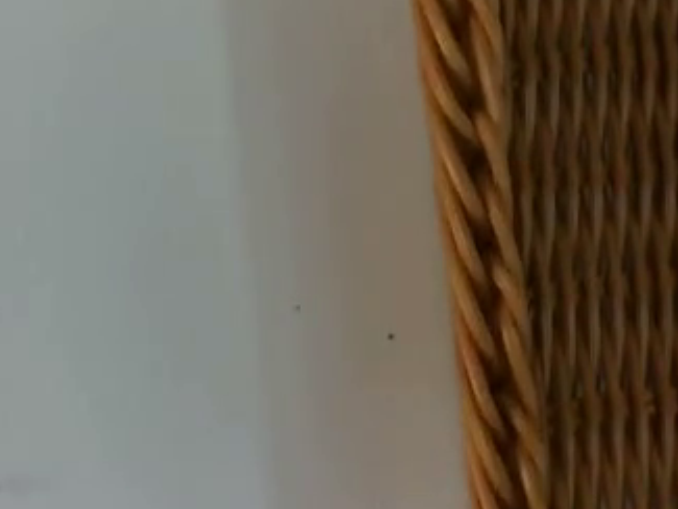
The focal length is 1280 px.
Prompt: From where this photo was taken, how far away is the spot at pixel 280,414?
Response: 26.5 centimeters

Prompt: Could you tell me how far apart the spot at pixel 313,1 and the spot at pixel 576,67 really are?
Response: 5.8 centimeters

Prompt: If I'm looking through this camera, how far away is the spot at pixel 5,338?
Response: 25.5 centimeters

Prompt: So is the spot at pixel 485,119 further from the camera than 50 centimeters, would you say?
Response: no

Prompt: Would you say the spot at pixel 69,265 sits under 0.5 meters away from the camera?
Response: yes

